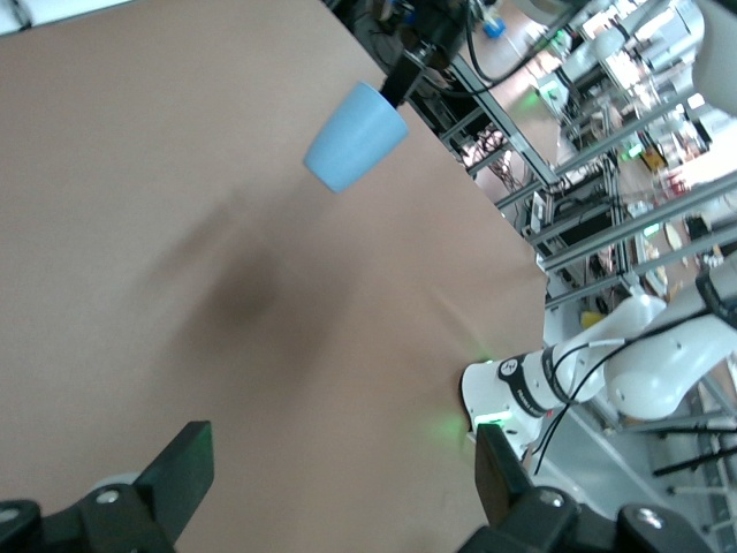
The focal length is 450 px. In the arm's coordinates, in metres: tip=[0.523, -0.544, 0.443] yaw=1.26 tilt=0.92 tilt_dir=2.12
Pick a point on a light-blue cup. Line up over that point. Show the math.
Light-blue cup: at (364, 129)
Going straight down, the gripper lands at: (84, 523)
Offset right in the picture ≈ 0.098 m
Offset up in the picture ≈ 0.355 m
Picture right, in the arm's axes = (cos(yaw), sin(yaw)) = (cos(1.26), sin(1.26)) = (0.306, 0.952)
Picture up, in the arm's axes = (-sin(yaw), cos(yaw)) = (-0.952, 0.306)
Move = offset right × picture right + offset up × picture up = 0.098 × (0.306, 0.952) + 0.355 × (-0.952, 0.306) = (-0.308, 0.202) m
Target = tip + move = (0.523, -0.544) + (-0.308, 0.202) = (0.215, -0.342) m
Distance to move = √((-0.308)² + 0.202²) = 0.368 m
Already lined up (within 0.02 m)? 0.368 ≥ 0.02, so no
